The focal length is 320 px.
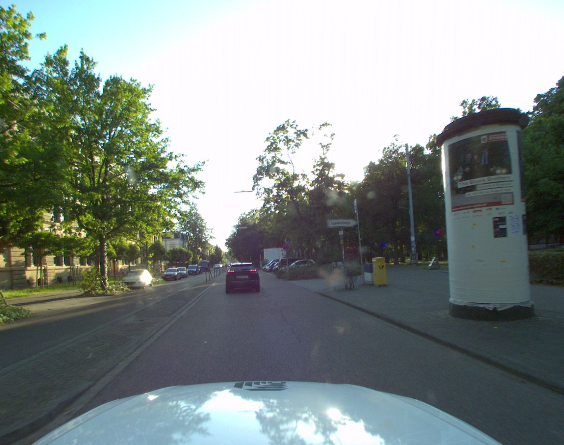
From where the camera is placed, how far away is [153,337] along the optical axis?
632 centimetres

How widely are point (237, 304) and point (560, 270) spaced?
10.8m

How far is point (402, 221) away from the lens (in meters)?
32.3

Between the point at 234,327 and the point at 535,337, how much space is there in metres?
5.49

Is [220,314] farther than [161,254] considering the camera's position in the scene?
No

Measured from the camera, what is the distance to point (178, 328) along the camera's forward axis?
7160mm

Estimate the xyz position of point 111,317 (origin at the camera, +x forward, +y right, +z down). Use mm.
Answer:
(9419, -5445, 2953)

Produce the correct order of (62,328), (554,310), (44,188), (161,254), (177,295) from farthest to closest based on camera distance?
1. (161,254)
2. (177,295)
3. (44,188)
4. (62,328)
5. (554,310)

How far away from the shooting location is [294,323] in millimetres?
7580

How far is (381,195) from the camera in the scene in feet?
98.7

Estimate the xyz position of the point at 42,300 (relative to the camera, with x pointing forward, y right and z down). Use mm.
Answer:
(16014, -13122, 4151)

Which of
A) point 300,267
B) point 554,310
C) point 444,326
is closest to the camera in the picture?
point 444,326

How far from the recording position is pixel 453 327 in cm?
633

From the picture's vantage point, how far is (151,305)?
12.0m

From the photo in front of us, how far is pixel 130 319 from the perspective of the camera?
27.8 ft

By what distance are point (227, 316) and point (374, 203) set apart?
24.0 m

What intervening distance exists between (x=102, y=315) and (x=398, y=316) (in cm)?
904

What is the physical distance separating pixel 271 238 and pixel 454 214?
2505 inches

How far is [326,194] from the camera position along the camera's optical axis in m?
27.5

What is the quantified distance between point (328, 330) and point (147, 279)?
21595mm

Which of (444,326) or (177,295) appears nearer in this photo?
(444,326)

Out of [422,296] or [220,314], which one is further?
[422,296]

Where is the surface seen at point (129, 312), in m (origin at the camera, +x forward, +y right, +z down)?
(10.21, -5.24, 3.02)
